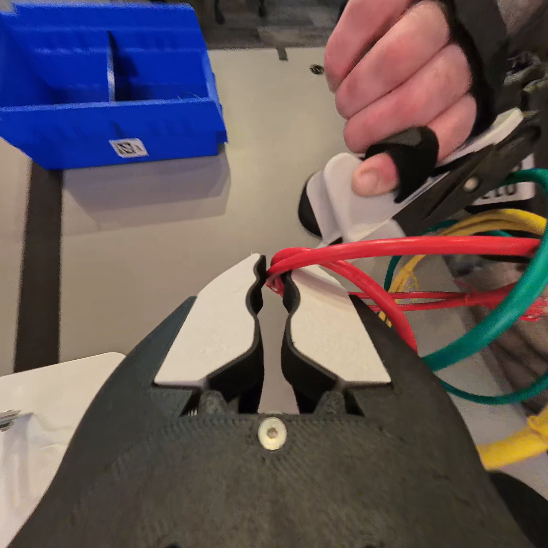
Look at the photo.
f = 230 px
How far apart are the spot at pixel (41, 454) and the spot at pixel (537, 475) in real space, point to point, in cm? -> Straight-line distance, the spot at pixel (41, 454) to the spot at pixel (537, 475): 58.4cm.
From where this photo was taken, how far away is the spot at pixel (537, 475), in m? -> The camera sees the spot at pixel (537, 475) at a depth of 0.293m.
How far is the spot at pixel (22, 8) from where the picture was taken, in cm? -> The camera sees the spot at pixel (22, 8) at a depth of 32.5cm.
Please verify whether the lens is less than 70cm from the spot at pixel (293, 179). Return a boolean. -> true
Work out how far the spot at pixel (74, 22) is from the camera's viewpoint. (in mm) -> The camera sees the spot at pixel (74, 22) at a depth of 348mm.
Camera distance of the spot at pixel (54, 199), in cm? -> Seen from the camera, the spot at pixel (54, 199) lies at a depth of 34.4cm.
